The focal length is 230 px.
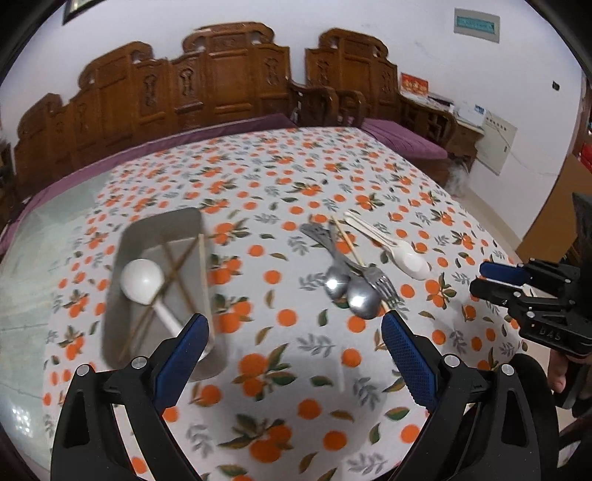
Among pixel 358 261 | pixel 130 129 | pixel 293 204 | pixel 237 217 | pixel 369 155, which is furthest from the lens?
pixel 130 129

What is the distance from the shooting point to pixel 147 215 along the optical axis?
35.1 cm

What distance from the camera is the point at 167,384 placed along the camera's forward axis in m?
0.063

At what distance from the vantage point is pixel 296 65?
104.1 centimetres

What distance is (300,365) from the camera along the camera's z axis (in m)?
0.204

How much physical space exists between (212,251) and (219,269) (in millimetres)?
35

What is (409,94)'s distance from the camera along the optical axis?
4.085 feet

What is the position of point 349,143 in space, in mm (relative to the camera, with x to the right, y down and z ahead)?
(159, -322, 606)

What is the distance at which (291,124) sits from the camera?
3.381 ft

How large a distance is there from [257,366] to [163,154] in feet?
2.064

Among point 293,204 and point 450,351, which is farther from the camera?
point 293,204

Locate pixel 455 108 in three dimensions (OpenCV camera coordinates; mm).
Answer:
(1300, -1163, 1230)

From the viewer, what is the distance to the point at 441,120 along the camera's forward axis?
39.22 inches

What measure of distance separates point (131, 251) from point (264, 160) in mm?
353

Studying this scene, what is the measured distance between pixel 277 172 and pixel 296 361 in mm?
368

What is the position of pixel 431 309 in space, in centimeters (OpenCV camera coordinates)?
(17.4, 7.4, 24.8)

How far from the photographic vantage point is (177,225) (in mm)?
288

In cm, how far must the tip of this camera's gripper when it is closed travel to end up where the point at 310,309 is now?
12.2

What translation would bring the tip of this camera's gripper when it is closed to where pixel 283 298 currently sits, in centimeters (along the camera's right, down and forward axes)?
(-1.3, 1.8, 12.5)

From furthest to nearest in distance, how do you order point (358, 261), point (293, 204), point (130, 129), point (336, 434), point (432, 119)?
1. point (432, 119)
2. point (130, 129)
3. point (293, 204)
4. point (358, 261)
5. point (336, 434)

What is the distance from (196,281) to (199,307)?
3.8 cm

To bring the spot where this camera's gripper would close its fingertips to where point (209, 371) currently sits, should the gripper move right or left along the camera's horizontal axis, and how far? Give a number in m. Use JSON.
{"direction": "left", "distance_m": 0.078}

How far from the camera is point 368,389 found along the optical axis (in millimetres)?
186

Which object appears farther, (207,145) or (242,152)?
(207,145)

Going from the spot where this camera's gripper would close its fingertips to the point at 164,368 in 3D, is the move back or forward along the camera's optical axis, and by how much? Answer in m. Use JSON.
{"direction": "back", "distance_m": 0.066}

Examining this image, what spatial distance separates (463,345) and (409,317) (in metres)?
0.088
